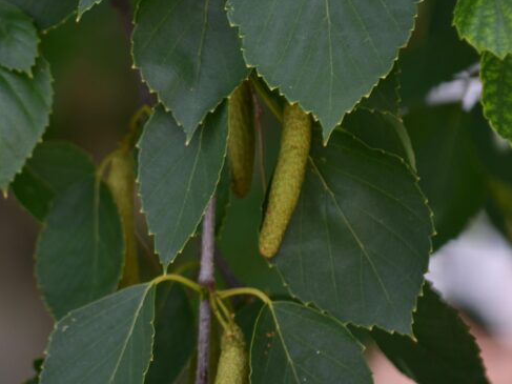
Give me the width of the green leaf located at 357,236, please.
0.039 m.
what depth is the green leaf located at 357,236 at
0.375 m.
